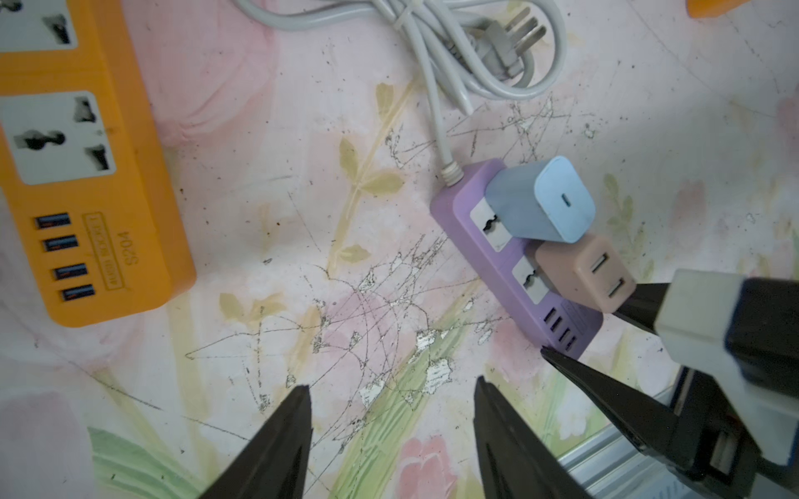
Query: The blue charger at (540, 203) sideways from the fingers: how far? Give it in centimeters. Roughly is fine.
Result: right by 8 cm
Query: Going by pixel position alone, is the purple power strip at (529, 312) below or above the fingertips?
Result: above
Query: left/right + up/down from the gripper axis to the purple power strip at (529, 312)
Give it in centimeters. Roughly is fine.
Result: right by 10 cm and down by 4 cm
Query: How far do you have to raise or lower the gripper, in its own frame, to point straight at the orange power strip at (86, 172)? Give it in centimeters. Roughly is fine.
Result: up by 6 cm
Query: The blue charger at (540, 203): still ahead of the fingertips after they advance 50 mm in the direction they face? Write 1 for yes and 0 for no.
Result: 1
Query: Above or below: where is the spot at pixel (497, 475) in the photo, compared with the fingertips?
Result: below
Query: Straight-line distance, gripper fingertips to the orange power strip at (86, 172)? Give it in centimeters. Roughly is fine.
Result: around 16 cm
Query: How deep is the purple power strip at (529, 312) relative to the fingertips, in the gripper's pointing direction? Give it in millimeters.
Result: around 95 mm
